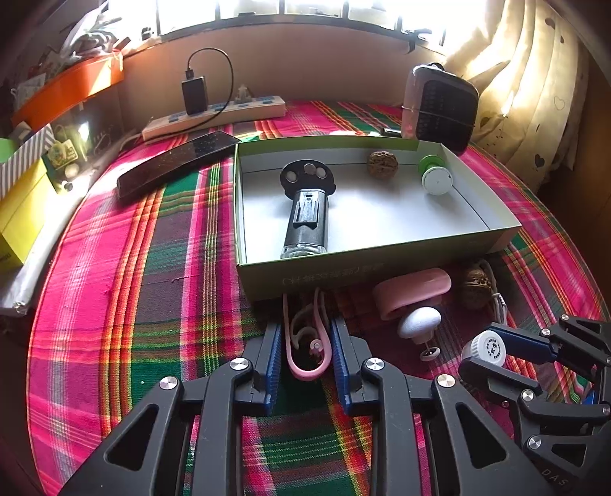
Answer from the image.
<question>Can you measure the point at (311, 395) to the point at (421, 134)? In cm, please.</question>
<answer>The distance is about 33.3 cm.</answer>
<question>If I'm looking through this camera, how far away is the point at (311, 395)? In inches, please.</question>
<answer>It's about 4.2 in away.</answer>
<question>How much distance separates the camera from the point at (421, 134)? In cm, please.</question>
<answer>26.8 cm or so.</answer>
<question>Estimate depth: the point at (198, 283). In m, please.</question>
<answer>It's 0.144 m away.</answer>
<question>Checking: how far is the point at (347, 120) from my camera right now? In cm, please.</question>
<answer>I'd say 35.7 cm.</answer>
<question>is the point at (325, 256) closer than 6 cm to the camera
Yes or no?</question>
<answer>No.</answer>
